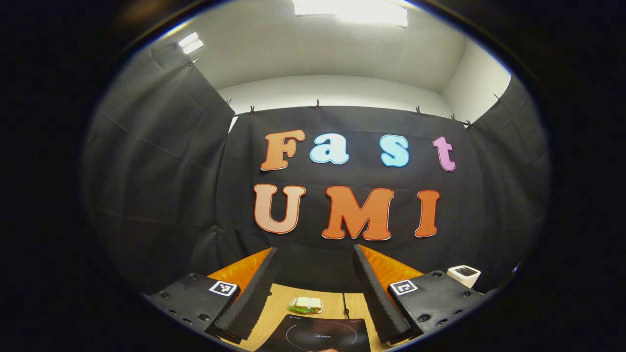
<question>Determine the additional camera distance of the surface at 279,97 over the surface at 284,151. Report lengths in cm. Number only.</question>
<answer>94.2</answer>
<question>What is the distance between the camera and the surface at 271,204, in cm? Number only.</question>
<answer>84.9</answer>
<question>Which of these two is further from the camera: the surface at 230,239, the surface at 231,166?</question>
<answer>surface at 231,166</answer>
